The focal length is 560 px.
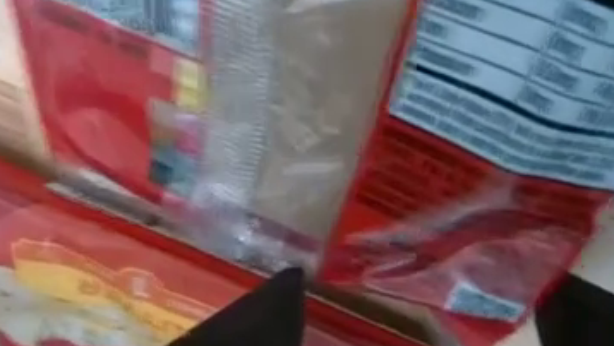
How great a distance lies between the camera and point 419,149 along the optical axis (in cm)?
7.4

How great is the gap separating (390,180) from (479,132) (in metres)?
0.016

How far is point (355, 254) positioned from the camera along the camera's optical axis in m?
0.090

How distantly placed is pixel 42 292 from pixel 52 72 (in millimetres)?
64

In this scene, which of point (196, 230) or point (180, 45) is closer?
point (180, 45)

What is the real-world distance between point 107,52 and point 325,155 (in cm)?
4.0

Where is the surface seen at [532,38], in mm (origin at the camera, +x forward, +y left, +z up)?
(59, -25, 15)

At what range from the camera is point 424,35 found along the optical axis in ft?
0.211

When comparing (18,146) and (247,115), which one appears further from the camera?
(18,146)

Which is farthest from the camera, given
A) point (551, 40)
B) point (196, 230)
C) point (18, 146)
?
point (18, 146)

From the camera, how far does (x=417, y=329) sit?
110 millimetres

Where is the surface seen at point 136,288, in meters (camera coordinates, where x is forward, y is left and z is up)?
(0.127, 0.038, -0.026)

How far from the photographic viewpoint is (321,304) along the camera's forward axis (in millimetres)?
114

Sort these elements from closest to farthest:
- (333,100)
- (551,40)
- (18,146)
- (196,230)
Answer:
(551,40)
(333,100)
(196,230)
(18,146)

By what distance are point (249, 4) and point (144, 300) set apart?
0.080 metres

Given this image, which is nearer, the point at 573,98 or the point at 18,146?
the point at 573,98

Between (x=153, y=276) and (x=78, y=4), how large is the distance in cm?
5.9

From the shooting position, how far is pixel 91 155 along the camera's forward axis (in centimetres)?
11.3

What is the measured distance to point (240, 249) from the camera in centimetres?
11.3

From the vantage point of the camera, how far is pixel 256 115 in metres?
0.086

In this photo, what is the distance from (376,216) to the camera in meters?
0.084

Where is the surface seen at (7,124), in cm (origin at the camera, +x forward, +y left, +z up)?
(13.3, 6.8, 1.1)
